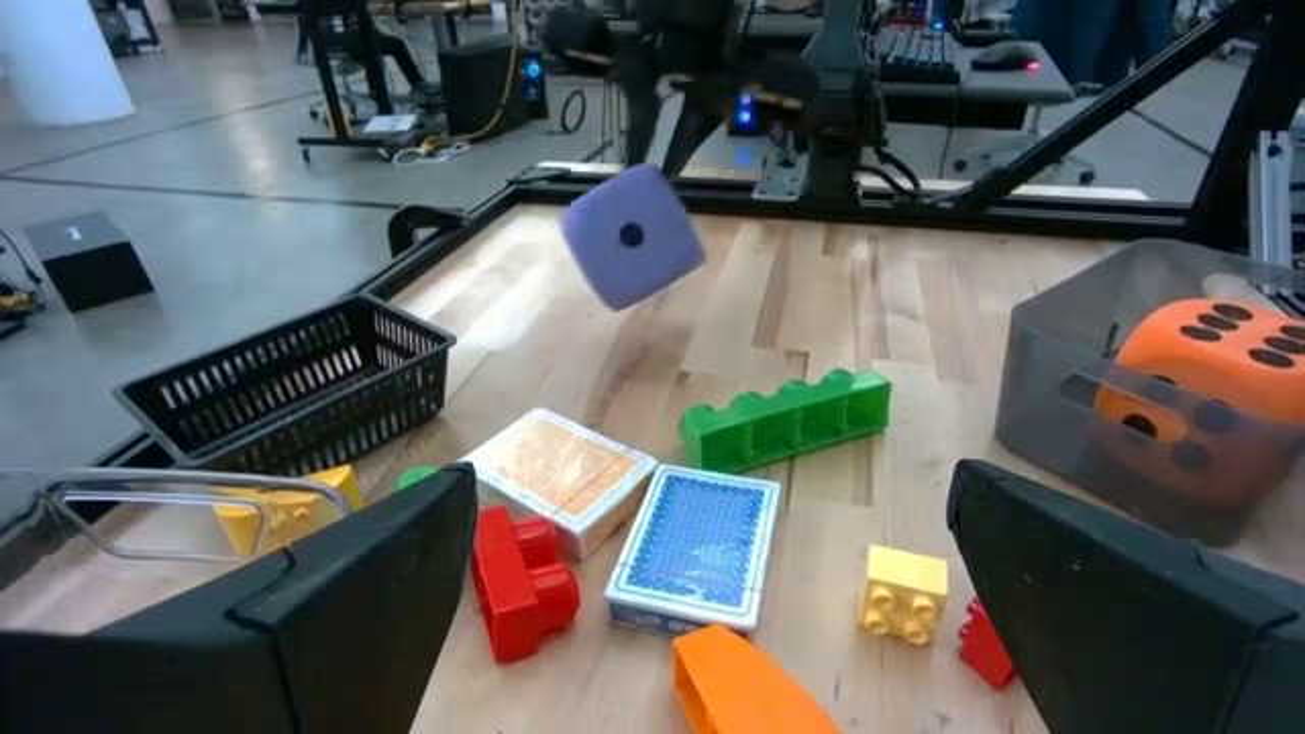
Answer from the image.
<question>Scanning sideways across the image, starting from which edge, left or right, would the yellow block at pixel (904, 598) turn up later?</question>
<answer>left</answer>
<question>If you rotated the image a half turn, which side of the green block at pixel (812, 416) would the red block at pixel (527, 590) be on, right or left?</question>
<answer>right</answer>
<question>Which object has less sideways clearance from the picture's right border, the red block at pixel (527, 590) or the orange block at pixel (741, 696)?</question>
<answer>the orange block</answer>
<question>Reading the image line by line, starting at the top like a page of text, which of the green block at pixel (812, 416) or the yellow block at pixel (904, 598) comes earlier?</question>
<answer>the green block</answer>
